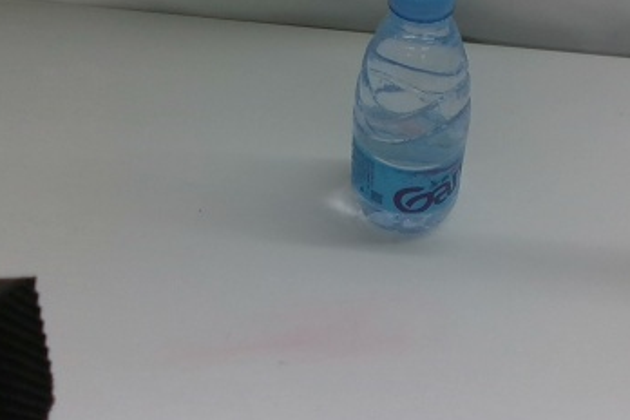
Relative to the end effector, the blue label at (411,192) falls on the right.
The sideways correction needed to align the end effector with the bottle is 2.1 cm to the right.
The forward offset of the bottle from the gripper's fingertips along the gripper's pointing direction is 30.2 cm.
